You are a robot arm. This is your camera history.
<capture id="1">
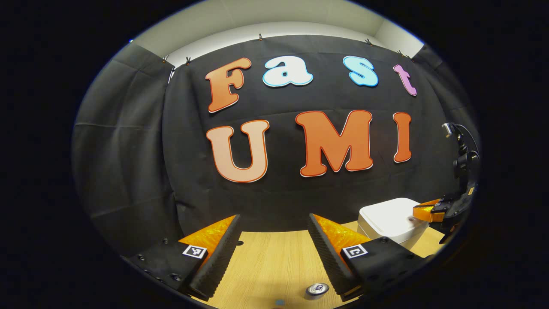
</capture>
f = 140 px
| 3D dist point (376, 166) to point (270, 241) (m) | 0.633 |
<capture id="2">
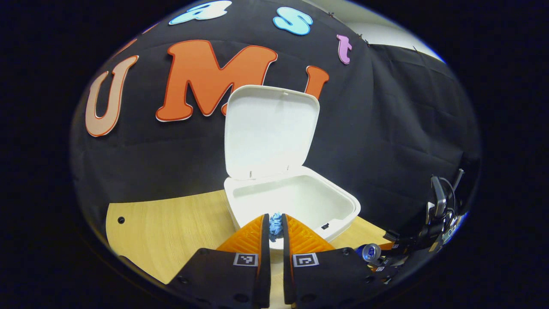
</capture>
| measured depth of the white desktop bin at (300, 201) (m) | 0.329 |
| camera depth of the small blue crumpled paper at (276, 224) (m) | 0.122 |
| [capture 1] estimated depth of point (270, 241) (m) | 0.524 |
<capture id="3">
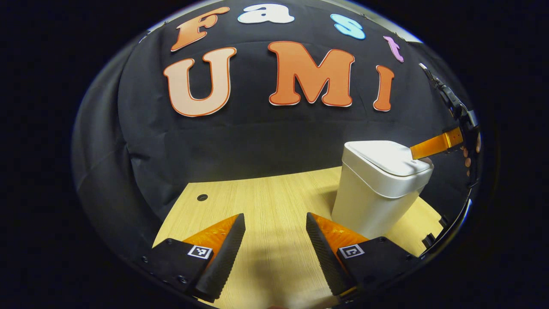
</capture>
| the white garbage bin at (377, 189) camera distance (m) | 0.186 |
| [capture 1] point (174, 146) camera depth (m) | 0.562 |
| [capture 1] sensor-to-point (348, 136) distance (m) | 0.501 |
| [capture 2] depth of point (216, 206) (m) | 0.471 |
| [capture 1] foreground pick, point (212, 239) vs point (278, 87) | point (212, 239) |
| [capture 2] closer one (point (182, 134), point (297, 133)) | point (297, 133) |
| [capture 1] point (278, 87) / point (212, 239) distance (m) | 0.598 |
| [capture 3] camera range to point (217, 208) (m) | 0.465 |
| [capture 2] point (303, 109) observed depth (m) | 0.252 |
